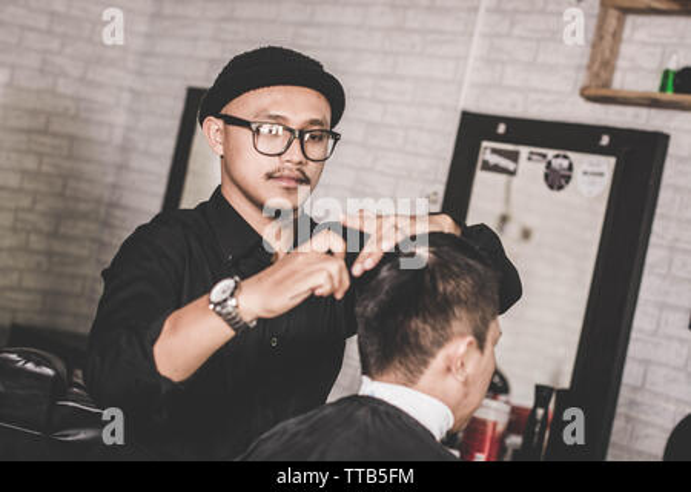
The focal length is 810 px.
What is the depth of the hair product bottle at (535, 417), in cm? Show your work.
Edges: (548, 385), (529, 460)
True span ≈ 28.5 cm
Span in pixels = √((548 - 529)² + (460 - 385)²) = 77 px
Distance = focal length · true span / span in pixels = 810 · 28.5 / 77 = 299.8 cm
